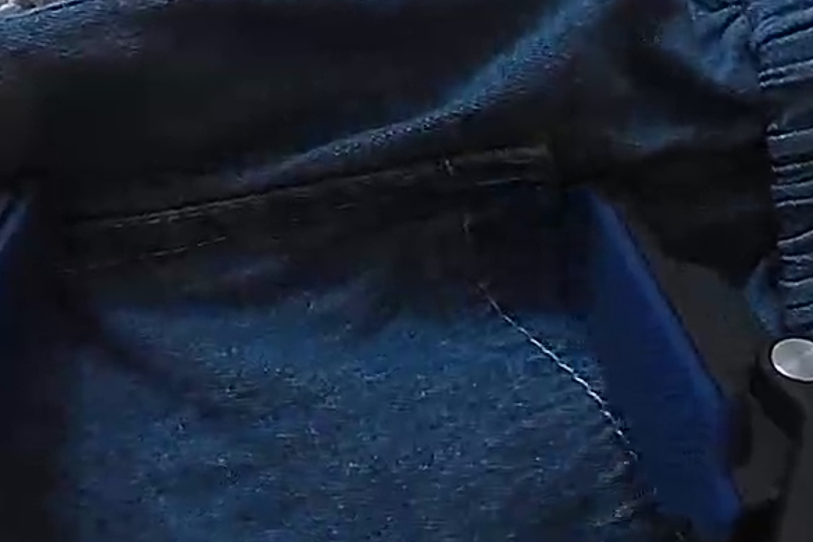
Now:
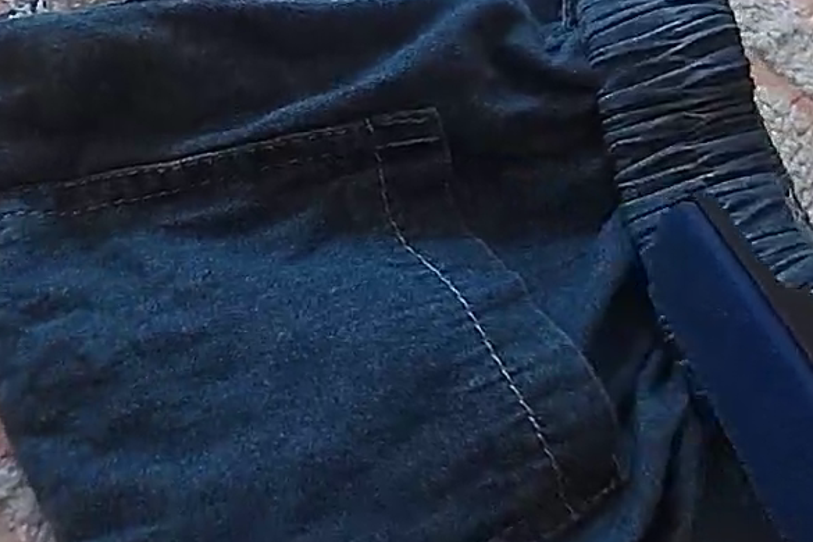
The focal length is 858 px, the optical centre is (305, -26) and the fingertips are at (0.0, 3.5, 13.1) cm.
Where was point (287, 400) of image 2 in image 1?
out of view
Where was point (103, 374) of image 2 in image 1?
[109, 515]
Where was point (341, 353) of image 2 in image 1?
[441, 491]
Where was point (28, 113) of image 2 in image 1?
out of view
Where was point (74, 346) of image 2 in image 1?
[71, 476]
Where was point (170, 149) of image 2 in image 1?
[176, 195]
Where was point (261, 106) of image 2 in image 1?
[306, 137]
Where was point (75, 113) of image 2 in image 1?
[35, 154]
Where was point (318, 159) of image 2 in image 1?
[378, 202]
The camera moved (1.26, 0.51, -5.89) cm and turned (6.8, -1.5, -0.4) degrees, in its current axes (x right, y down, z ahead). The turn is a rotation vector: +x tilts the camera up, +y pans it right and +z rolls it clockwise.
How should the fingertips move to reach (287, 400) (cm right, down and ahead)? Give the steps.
Match in image 1: out of view, so can't triangulate
Estimated depth: about 13.5 cm
Right of the camera: about -0.3 cm
Down from the camera: about 7.3 cm
From the fingertips = (right, down, depth) - fingertips = (-0.3, 7.3, 13.5) - (0.0, 3.5, 13.1) = (-0.3, 3.8, 0.4) cm
Between the fingers? no
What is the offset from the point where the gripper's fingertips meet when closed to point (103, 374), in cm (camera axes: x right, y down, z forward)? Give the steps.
Match in image 1: (109, 515)
Lens distortion: too large to triangulate
Estimated depth: about 13.8 cm
Right of the camera: about -3.6 cm
Down from the camera: about 7.1 cm
From the fingertips = (right, down, depth) - fingertips = (-3.6, 7.1, 13.8) - (0.0, 3.5, 13.1) = (-3.6, 3.6, 0.7) cm
Between the fingers? no
